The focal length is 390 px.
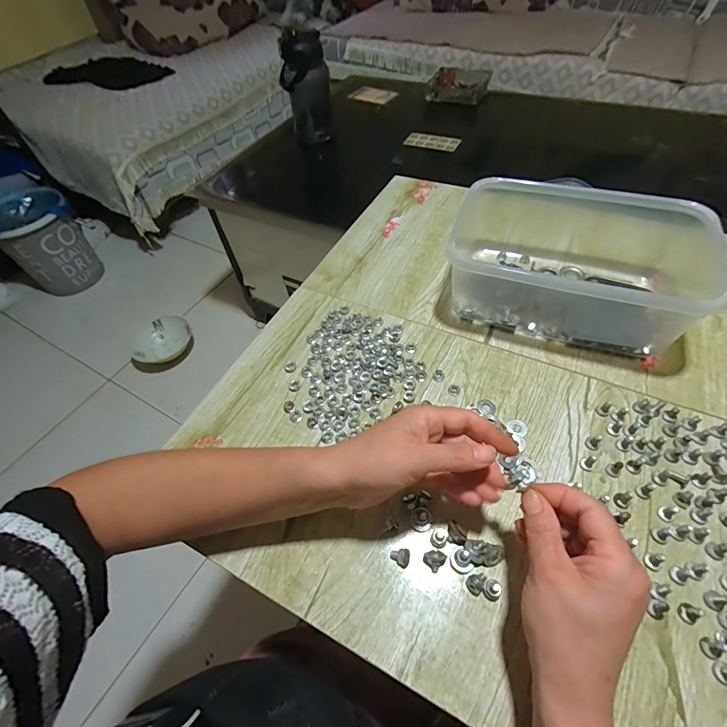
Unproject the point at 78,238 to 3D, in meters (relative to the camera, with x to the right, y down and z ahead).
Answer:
(-0.815, -0.358, 1.108)

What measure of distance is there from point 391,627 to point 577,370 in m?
0.293

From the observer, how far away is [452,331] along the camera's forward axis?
43.6 cm

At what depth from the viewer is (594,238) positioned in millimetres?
511

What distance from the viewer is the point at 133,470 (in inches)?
10.87

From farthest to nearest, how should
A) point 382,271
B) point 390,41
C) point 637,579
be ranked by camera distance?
point 390,41 > point 382,271 > point 637,579

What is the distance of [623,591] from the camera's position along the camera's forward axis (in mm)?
202

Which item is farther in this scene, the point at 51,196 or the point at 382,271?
the point at 51,196

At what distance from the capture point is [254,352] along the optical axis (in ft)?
1.419

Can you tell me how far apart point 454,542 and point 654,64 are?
64.57 inches

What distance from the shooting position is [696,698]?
0.794 feet

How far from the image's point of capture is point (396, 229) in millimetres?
555

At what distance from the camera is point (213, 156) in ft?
4.499

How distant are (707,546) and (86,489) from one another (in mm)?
451

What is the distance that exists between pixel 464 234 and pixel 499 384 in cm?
23.1

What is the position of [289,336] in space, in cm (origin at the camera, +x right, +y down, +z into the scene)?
(-8.5, -3.1, 44.5)

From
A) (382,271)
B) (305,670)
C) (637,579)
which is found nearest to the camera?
(637,579)

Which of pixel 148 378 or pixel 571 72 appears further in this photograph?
pixel 571 72

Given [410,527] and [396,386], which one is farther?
[396,386]

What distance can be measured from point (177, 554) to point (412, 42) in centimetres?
180.9

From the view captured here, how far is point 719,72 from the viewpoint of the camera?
45.57 inches

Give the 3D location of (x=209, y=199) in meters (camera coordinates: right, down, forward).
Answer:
(-0.332, -0.354, 0.834)

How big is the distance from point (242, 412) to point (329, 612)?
0.196m
